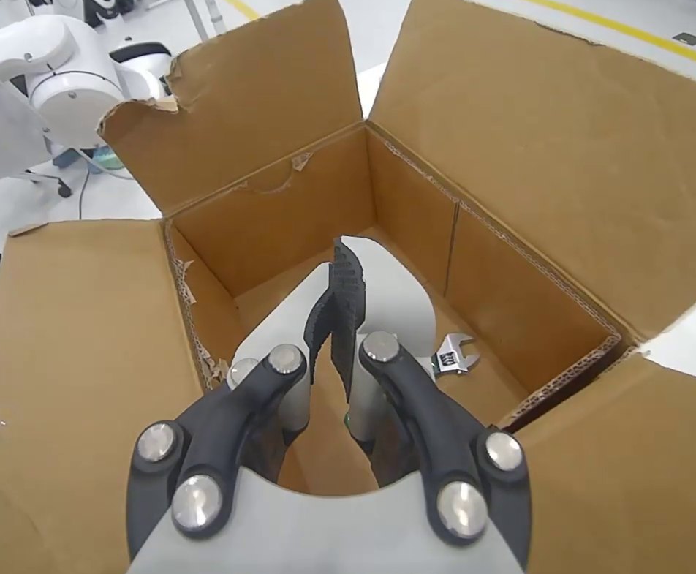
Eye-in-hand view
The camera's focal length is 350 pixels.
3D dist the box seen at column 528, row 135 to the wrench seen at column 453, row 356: 21.8 centimetres
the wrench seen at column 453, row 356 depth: 35.9 centimetres
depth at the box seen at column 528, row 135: 22.2 centimetres
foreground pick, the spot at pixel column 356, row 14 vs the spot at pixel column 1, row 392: The spot at pixel column 1, row 392
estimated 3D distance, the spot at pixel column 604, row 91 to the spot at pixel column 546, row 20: 247.3 centimetres
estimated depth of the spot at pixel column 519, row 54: 21.5 centimetres
